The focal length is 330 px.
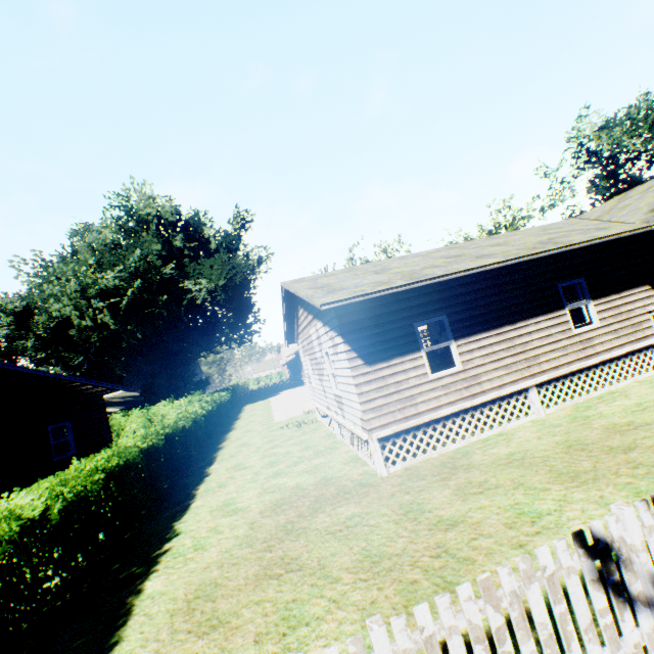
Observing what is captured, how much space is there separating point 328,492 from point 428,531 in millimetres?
3279

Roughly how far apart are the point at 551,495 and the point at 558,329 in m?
6.00

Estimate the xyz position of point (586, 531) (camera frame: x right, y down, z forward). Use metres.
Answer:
(3.66, 2.89, 4.62)

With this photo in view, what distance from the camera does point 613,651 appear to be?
110 inches

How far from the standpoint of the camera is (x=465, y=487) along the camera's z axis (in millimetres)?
6684

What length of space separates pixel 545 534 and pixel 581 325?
1090cm

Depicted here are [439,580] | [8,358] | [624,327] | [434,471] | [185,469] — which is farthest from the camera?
[8,358]

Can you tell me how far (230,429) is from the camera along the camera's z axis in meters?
23.4

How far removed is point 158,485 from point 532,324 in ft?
43.5

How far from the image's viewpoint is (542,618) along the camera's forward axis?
106 inches

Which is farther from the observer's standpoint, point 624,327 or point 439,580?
point 624,327

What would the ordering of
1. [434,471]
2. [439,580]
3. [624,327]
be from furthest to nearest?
[624,327] > [434,471] > [439,580]

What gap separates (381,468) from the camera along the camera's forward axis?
330 inches

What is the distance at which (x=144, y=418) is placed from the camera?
25.6 meters

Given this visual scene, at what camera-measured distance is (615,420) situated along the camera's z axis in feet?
25.8

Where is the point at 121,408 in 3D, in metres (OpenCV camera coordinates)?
(-21.53, 8.49, 34.19)

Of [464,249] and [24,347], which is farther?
[24,347]

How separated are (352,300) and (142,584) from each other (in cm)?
712

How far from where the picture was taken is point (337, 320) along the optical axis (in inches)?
342

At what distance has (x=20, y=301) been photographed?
102ft

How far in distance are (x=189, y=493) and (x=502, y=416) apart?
10793 mm

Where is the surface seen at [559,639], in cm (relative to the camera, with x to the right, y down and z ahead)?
(234, 315, 329)

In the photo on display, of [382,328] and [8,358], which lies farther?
[8,358]
